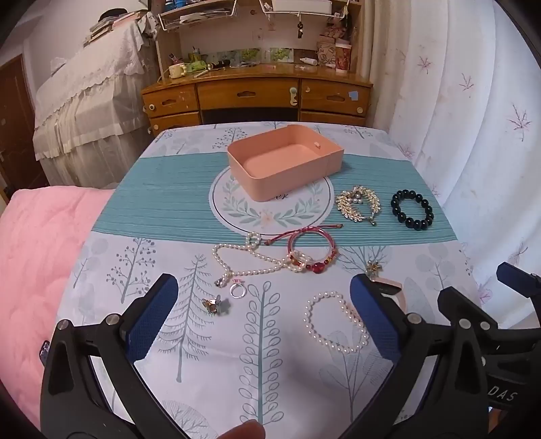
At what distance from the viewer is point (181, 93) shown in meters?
0.862

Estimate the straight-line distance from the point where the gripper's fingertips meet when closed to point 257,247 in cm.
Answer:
13.4

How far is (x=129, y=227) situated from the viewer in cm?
29.3

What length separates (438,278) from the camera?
20.7 cm

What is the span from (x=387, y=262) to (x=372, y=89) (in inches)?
36.19

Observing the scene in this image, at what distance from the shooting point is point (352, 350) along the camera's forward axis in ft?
0.552

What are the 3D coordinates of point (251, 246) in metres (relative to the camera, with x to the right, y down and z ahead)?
(-0.018, 0.043, 0.258)

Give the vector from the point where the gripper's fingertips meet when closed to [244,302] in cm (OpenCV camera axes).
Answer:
(-2.2, 6.5, 8.4)

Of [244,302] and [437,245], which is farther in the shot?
[437,245]

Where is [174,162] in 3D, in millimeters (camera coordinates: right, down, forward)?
(-197, -108, 414)

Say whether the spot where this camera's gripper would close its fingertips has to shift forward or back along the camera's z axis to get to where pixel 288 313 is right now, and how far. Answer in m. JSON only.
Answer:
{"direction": "forward", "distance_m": 0.074}

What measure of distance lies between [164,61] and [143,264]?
1.304m

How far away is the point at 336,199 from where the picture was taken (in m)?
0.313

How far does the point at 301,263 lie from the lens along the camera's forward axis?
0.234 m

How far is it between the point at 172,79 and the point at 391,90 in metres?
1.111

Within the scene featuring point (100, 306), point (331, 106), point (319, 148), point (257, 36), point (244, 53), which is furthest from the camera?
point (244, 53)

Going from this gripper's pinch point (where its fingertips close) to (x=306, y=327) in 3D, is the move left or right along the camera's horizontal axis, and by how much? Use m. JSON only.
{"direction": "right", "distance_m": 0.044}

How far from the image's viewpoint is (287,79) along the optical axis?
2.593 ft

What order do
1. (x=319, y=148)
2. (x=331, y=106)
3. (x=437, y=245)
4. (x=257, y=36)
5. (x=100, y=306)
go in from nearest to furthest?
(x=100, y=306) → (x=437, y=245) → (x=319, y=148) → (x=331, y=106) → (x=257, y=36)

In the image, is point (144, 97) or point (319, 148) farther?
point (144, 97)

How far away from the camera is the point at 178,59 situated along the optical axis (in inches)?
39.56

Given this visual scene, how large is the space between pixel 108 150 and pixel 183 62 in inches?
30.37

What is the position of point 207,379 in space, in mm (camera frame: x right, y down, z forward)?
(-58, 169, 154)

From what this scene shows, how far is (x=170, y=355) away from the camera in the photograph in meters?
0.168

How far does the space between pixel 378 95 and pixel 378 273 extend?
874mm

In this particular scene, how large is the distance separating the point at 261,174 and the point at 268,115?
2.292 feet
